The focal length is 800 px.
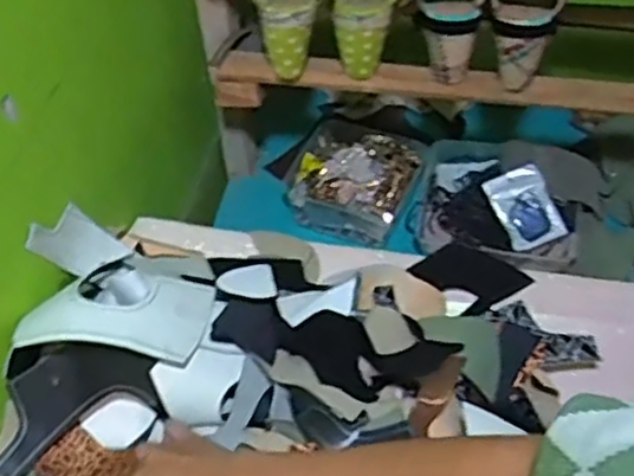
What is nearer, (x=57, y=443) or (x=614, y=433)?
(x=614, y=433)

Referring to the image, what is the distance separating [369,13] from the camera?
82.2 cm

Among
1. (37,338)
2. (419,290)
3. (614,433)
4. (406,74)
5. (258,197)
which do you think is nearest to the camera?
(614,433)

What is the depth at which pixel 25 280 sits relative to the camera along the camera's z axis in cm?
70.4

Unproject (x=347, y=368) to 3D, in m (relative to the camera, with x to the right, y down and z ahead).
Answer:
(0.025, 0.113, 0.688)

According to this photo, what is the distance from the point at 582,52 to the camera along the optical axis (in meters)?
1.063

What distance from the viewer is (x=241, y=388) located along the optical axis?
2.300 feet

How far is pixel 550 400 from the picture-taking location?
73.0cm

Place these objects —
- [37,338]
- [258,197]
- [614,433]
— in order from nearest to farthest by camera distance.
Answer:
[614,433] → [37,338] → [258,197]

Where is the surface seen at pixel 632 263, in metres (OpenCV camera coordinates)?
(0.394, 0.032, 1.004)

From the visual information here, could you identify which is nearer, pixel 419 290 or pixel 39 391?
pixel 39 391

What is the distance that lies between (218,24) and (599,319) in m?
0.550

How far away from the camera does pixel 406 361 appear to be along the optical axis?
68.9 cm

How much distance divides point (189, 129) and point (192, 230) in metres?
0.235

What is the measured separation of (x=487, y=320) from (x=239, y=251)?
0.282 metres

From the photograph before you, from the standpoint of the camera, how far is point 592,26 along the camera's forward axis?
100.0 cm

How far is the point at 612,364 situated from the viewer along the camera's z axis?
786 mm

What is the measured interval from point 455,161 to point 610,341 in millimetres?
368

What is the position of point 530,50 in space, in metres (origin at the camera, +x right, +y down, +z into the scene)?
(0.220, -0.194, 0.829)

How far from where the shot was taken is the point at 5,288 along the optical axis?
2.196ft

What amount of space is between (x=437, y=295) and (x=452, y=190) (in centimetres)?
34.0

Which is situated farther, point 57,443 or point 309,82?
point 309,82

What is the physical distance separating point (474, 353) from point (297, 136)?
0.601m
